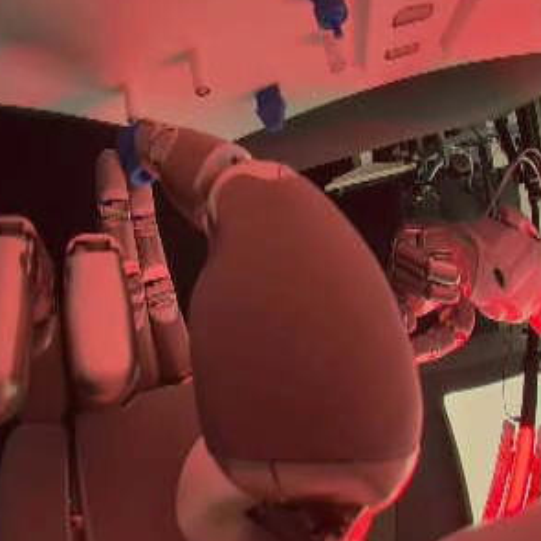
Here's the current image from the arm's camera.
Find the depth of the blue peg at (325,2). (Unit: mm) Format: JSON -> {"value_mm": 77}
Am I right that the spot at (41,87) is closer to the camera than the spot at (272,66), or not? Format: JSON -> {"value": true}
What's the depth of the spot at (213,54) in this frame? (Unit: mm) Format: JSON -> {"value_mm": 104}
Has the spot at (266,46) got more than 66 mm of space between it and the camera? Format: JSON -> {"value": true}
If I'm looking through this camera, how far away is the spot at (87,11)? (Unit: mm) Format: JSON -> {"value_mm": 49}
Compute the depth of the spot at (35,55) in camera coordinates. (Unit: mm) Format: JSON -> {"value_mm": 51}
